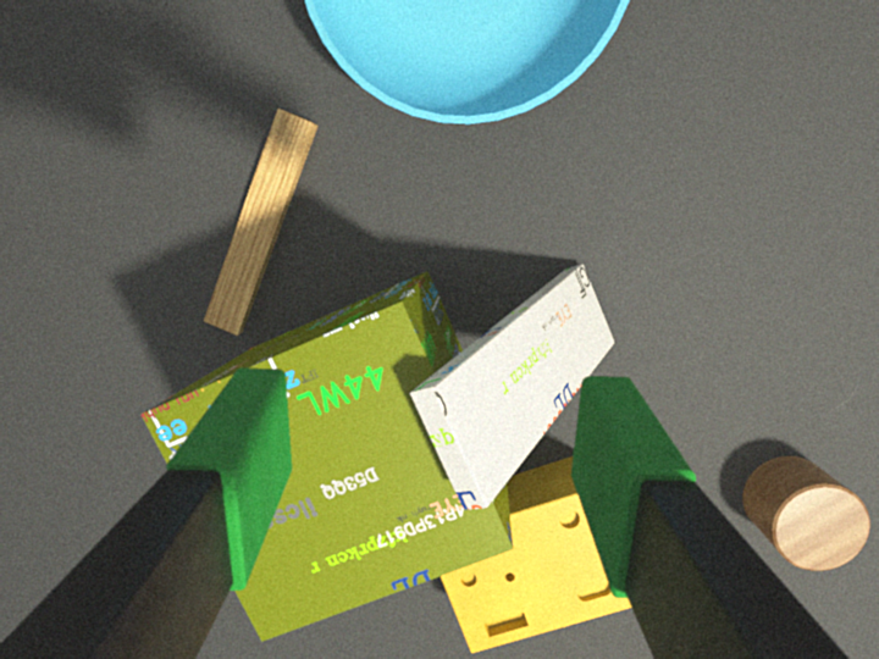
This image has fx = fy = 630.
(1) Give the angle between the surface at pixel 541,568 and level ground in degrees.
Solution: Roughly 0 degrees.
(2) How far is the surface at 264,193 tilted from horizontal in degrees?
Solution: Roughly 0 degrees.
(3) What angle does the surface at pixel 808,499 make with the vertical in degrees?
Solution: Roughly 90 degrees.
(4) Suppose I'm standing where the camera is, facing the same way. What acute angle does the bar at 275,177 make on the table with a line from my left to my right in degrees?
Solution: Roughly 67 degrees.
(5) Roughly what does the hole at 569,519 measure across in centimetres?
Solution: Roughly 1.0cm.
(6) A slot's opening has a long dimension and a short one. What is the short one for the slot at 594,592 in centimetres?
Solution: Roughly 0.7cm.
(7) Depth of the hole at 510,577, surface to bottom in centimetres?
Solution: Roughly 0.7cm.
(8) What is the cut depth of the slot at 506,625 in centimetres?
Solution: Roughly 0.6cm.
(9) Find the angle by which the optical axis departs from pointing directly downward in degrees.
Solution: Roughly 11 degrees.
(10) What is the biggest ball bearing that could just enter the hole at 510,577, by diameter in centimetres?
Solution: Roughly 0.5cm.
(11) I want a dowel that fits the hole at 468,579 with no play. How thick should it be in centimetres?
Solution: Roughly 0.8cm.
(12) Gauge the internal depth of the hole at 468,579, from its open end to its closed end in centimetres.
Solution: Roughly 0.3cm.
